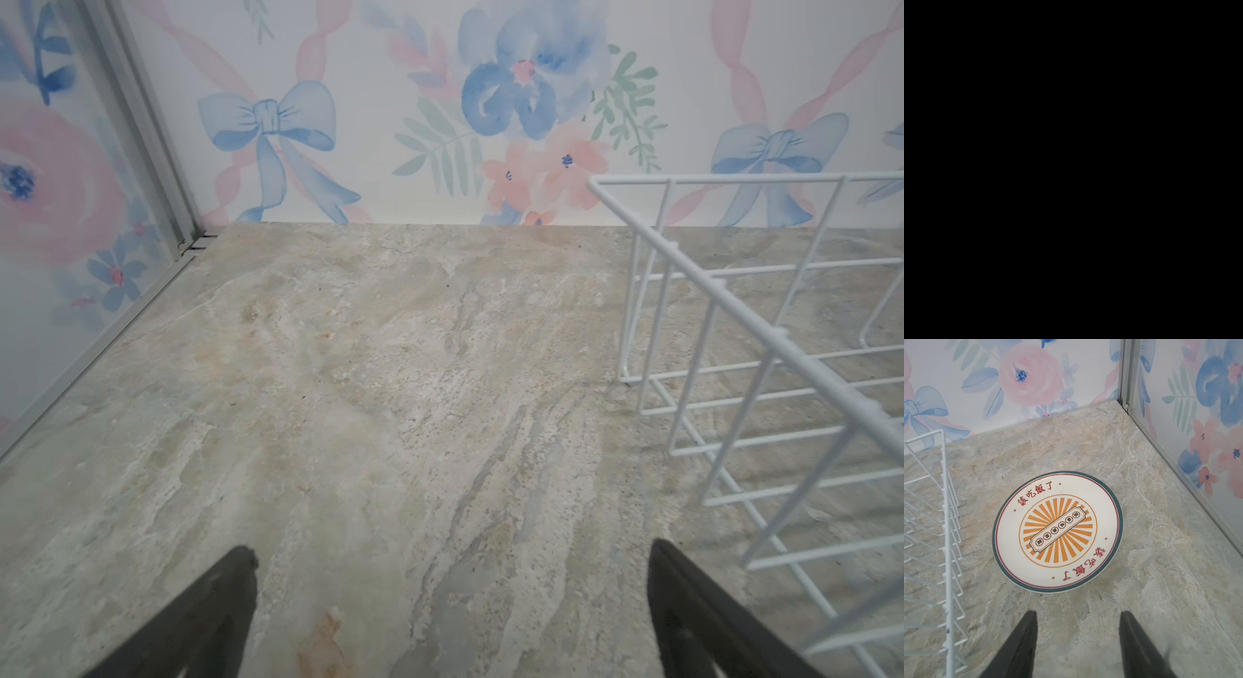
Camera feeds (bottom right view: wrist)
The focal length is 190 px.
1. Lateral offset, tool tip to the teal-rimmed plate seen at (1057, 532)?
left: 2.7cm
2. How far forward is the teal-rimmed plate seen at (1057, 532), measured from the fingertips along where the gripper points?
about 16.7cm
